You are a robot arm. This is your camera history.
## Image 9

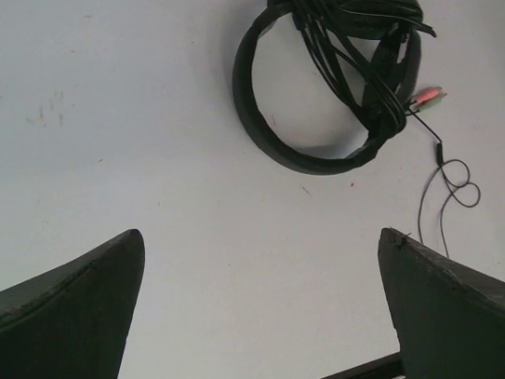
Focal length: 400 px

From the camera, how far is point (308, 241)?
14.4 in
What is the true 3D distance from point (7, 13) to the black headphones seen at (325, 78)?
10.7 in
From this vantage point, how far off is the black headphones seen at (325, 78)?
15.3 in
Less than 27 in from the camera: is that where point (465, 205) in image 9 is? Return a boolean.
True
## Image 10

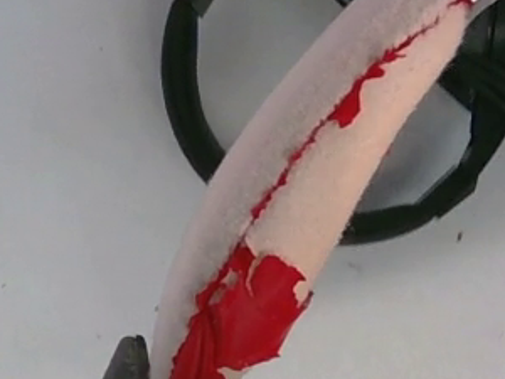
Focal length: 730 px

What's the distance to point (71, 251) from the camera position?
14.2 in
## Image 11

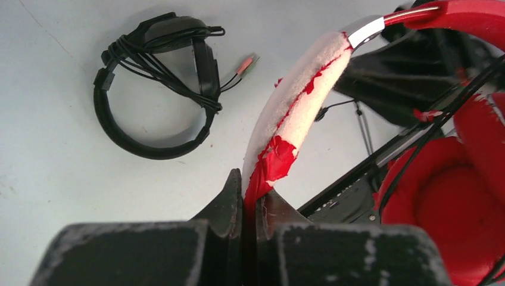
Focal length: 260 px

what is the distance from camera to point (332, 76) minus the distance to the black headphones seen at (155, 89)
-11.0 in
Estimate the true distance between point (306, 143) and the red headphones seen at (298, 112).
13.9 in
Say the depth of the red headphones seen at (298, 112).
3.7 in
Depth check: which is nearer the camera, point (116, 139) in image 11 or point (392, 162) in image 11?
Point (116, 139) in image 11
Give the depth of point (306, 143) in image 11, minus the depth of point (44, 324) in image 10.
3.1 in
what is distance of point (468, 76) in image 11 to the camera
7.6 in
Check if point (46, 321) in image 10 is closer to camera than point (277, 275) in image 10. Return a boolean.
False
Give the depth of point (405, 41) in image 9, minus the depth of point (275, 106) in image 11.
9.5 in
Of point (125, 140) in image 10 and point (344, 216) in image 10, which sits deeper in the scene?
Point (125, 140) in image 10
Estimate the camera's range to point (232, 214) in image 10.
3.8 in
